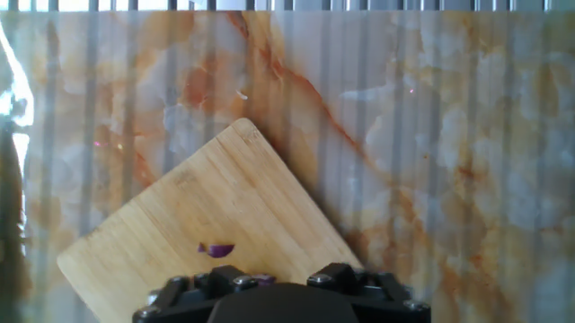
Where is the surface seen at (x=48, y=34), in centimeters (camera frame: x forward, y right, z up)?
(41.3, -24.6, 12.5)

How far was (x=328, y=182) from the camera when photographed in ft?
1.42

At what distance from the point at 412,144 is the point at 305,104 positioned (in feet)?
0.41

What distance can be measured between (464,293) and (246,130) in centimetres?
29.3

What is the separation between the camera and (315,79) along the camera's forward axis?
16.94 inches

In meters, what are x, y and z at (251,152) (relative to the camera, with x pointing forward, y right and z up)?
(0.408, -0.039, 0.005)

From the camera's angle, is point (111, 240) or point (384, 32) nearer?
point (111, 240)

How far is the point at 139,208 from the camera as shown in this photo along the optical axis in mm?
400

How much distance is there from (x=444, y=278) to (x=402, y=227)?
0.07m

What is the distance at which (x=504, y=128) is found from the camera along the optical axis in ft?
1.45

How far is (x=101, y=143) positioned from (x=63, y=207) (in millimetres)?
75

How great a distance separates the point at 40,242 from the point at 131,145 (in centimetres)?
13.2

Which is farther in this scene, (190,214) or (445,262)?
(445,262)

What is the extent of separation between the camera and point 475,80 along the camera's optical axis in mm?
441

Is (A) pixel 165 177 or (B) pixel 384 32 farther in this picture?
(B) pixel 384 32

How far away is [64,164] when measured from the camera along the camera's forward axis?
414 mm

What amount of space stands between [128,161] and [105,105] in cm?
6.2

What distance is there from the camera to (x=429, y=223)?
43.9 cm

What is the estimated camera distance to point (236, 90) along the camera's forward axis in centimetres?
42.5

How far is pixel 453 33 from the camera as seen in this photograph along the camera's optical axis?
0.44 m

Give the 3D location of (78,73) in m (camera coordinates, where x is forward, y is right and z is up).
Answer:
(0.415, -0.215, 0.086)
